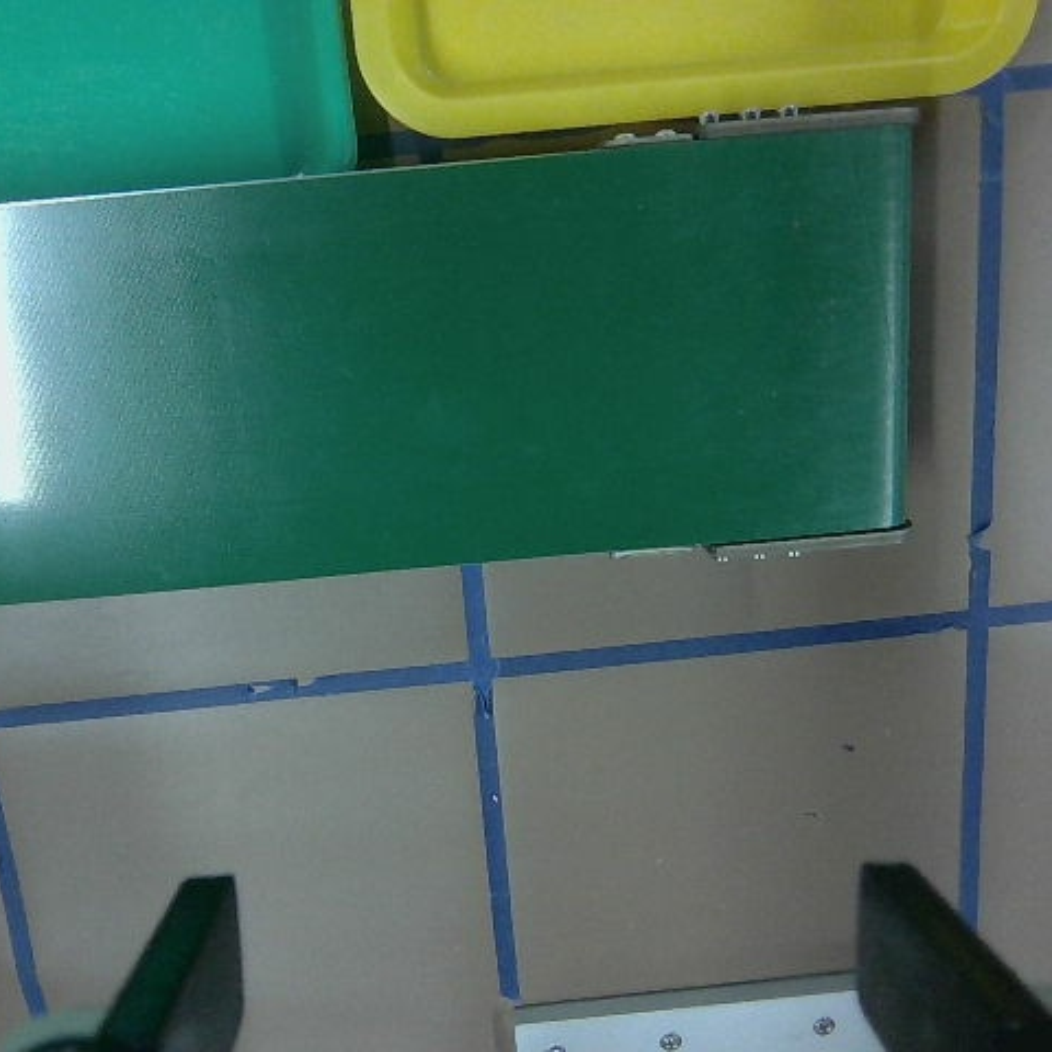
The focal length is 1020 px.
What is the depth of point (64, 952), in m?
0.52
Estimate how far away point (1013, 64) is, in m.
0.42
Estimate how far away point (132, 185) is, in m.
0.43
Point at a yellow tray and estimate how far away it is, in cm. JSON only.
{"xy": [459, 66], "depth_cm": 41.7}
